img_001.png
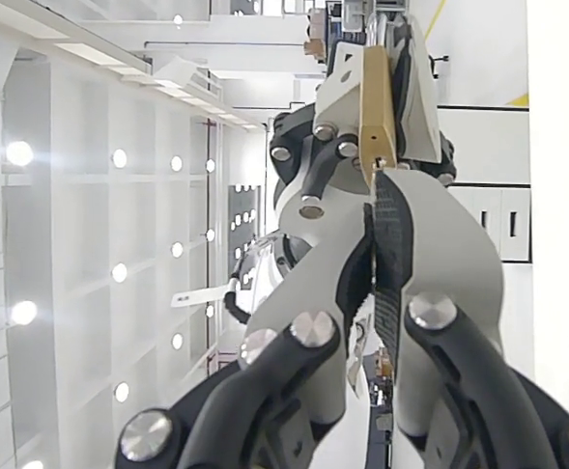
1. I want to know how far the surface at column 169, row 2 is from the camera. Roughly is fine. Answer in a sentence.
From where the picture was taken, the surface at column 169, row 2 is about 6.0 meters away.
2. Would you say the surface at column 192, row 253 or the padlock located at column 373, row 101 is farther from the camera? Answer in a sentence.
Of the surface at column 192, row 253 and the padlock located at column 373, row 101, the one with the larger depth is the surface at column 192, row 253.
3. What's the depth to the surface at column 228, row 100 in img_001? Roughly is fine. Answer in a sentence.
The scene depth at the surface at column 228, row 100 in img_001 is 6.8 meters.
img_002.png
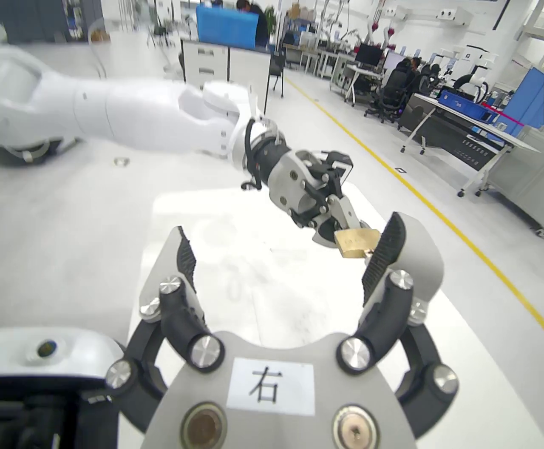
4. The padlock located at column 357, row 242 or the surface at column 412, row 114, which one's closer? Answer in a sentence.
Of the surface at column 412, row 114 and the padlock located at column 357, row 242, the one in front from the camera's view is the padlock located at column 357, row 242.
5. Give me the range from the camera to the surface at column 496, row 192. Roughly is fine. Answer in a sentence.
The range from the camera to the surface at column 496, row 192 is 2.3 meters.
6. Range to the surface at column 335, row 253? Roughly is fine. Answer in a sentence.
The camera sees the surface at column 335, row 253 at a depth of 0.5 meters.
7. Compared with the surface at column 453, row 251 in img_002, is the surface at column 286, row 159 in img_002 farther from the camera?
no
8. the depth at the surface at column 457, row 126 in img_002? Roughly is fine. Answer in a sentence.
The range from the camera to the surface at column 457, row 126 in img_002 is 2.2 meters.
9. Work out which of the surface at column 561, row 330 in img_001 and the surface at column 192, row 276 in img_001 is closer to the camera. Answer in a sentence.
Depth-wise, of the surface at column 561, row 330 in img_001 and the surface at column 192, row 276 in img_001, the nearer is the surface at column 561, row 330 in img_001.
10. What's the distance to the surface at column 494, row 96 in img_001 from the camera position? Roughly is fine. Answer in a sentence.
The z-distance from the camera to the surface at column 494, row 96 in img_001 is 2.8 meters.
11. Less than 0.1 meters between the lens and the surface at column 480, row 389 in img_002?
no
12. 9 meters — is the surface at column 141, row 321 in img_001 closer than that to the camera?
yes
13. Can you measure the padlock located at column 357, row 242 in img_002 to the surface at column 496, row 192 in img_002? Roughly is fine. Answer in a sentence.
distance from the padlock located at column 357, row 242 in img_002 to the surface at column 496, row 192 in img_002 is roughly 3.4 meters
